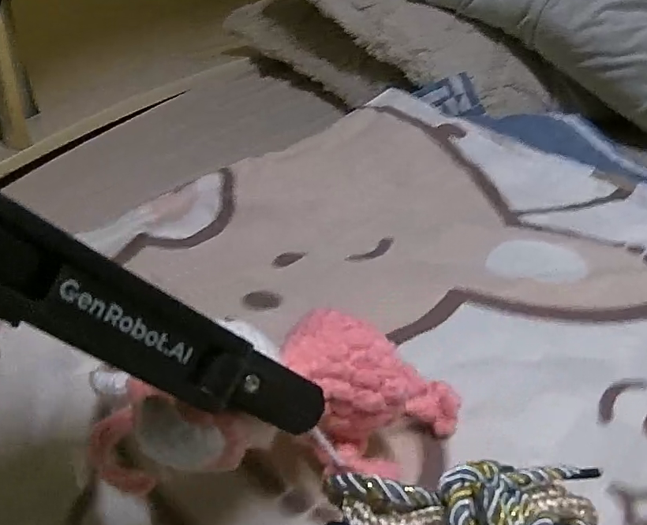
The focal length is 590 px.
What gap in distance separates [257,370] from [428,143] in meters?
0.376

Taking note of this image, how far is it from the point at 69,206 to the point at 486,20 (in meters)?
0.472

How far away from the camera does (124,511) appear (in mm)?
235

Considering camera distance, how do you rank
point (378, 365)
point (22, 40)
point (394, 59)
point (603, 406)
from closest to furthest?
point (378, 365) → point (603, 406) → point (394, 59) → point (22, 40)

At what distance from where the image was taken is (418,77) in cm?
60.3

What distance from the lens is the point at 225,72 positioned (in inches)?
32.32

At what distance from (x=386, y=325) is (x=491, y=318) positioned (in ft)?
0.192

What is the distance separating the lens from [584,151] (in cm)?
45.6

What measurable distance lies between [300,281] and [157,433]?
22.0 centimetres

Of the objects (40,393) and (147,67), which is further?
(147,67)

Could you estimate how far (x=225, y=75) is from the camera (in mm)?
820

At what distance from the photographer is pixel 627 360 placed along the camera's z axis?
26.3 centimetres

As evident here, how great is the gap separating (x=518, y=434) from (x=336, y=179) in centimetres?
28.3

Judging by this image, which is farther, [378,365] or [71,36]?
[71,36]

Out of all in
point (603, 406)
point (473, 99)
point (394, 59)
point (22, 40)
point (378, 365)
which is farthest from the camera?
point (22, 40)

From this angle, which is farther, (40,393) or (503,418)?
(40,393)

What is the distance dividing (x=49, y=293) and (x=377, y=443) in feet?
0.573

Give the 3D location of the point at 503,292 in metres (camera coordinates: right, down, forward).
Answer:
(0.104, 0.016, 0.330)

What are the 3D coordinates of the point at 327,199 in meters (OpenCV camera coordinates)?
(0.002, -0.049, 0.455)

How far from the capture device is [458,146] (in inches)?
18.63

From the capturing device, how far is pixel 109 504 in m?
0.239

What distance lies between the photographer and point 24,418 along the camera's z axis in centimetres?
29.3

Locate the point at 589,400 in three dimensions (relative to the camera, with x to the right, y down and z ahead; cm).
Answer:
(12.3, 6.2, 24.6)
